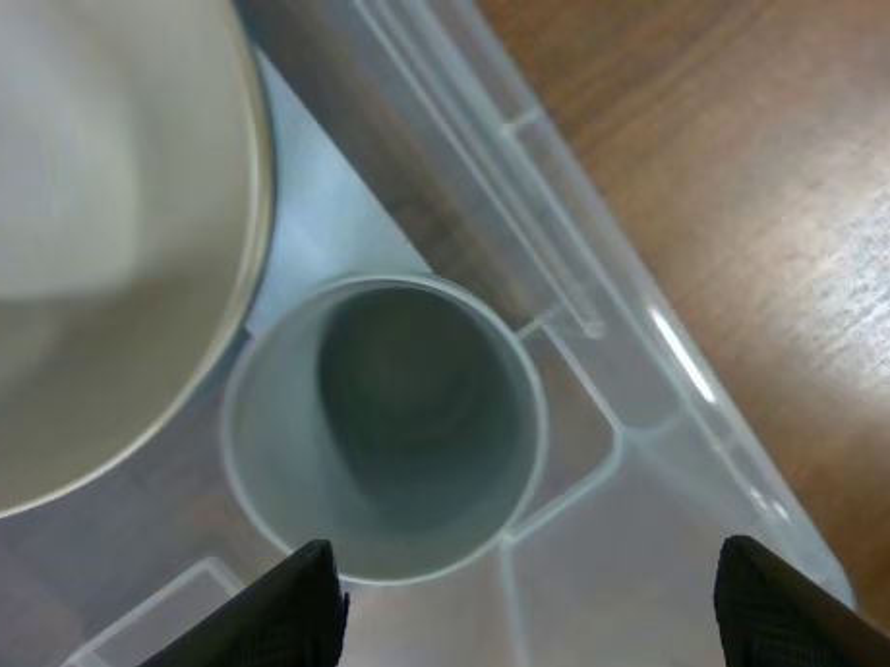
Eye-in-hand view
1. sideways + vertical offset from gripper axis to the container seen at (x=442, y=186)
Move 37 mm left and 21 mm up.
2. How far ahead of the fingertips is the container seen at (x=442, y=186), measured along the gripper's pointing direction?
Still 180 mm.
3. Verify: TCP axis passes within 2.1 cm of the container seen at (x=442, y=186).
No.
